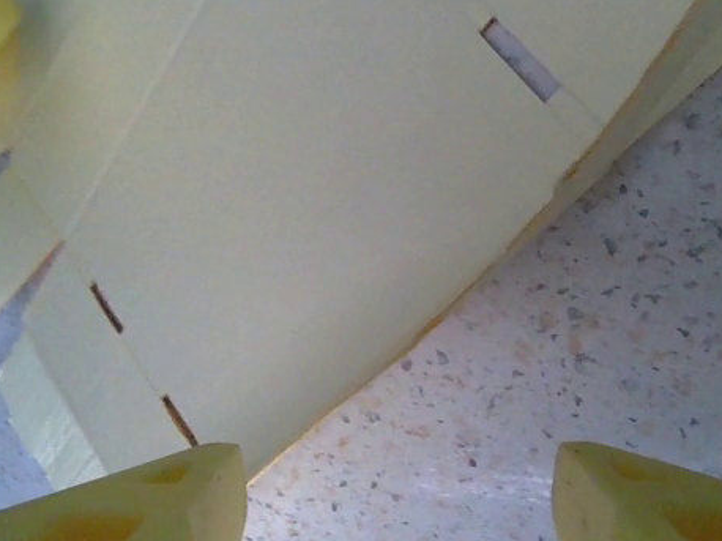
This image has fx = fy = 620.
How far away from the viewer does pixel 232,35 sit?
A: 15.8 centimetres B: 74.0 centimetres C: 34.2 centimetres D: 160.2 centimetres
A
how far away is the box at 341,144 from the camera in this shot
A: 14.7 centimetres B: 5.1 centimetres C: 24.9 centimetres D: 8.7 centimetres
A
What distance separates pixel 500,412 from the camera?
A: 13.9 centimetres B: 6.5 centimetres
A
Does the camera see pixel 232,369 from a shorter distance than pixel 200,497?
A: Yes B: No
B
